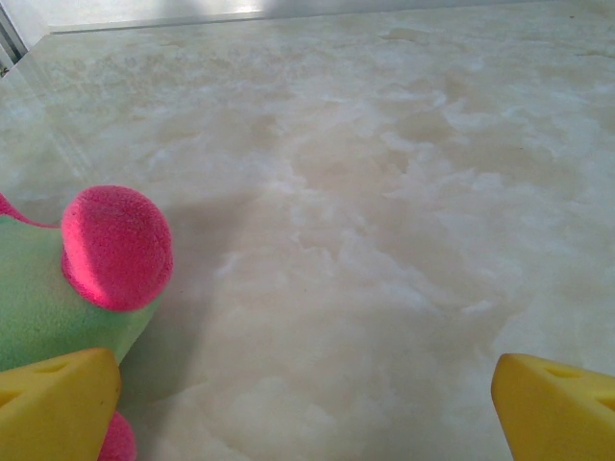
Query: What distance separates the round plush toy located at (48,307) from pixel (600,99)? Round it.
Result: approx. 34 centimeters
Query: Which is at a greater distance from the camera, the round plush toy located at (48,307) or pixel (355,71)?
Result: pixel (355,71)
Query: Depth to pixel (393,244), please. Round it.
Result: approx. 19 centimeters
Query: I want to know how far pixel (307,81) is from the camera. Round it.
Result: approx. 30 centimeters
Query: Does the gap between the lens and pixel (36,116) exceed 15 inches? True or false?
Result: false
